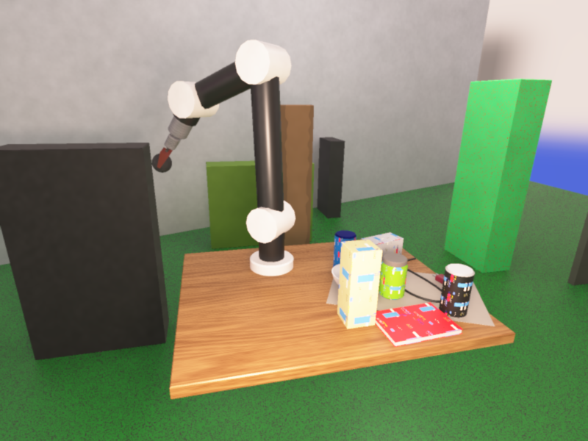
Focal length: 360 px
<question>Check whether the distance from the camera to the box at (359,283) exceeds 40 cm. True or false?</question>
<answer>true</answer>
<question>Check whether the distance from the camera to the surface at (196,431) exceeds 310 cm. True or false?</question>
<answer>false</answer>
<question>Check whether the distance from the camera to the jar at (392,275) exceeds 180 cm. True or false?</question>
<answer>false</answer>
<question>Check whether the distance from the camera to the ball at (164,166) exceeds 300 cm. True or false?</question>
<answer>false</answer>
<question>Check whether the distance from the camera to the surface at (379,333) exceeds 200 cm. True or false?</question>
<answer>false</answer>
